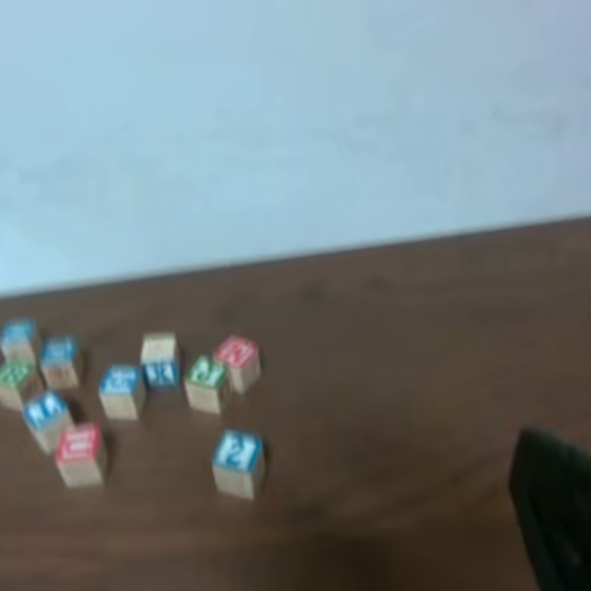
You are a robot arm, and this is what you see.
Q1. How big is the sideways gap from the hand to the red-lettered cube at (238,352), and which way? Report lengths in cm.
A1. 1.0 cm right

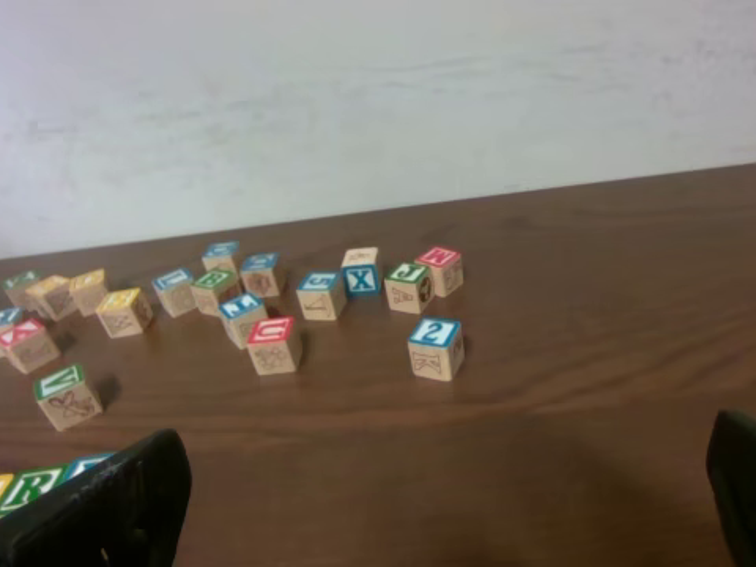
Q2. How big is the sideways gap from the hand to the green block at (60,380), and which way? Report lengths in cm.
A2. 26.5 cm left

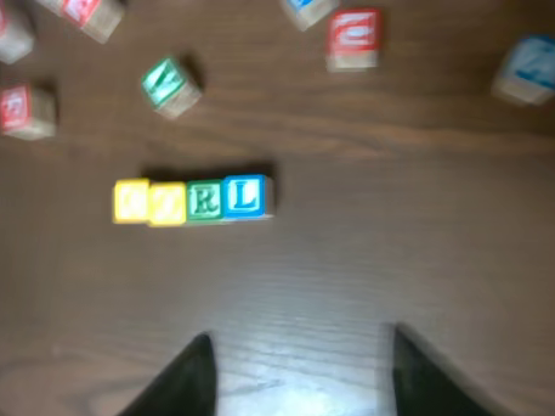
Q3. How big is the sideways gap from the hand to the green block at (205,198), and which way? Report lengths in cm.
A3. 6.6 cm left

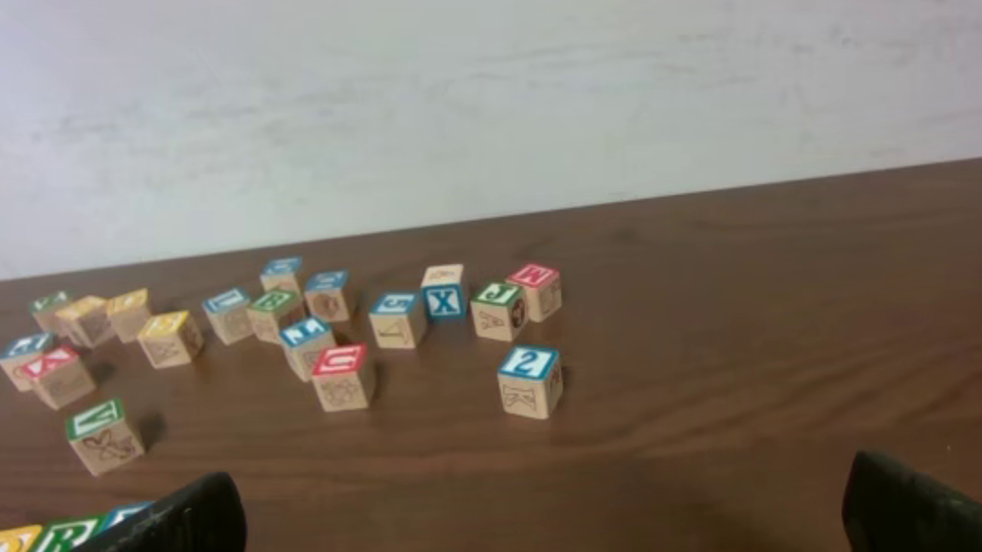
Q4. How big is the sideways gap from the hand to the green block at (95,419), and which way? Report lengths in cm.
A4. 26.3 cm left

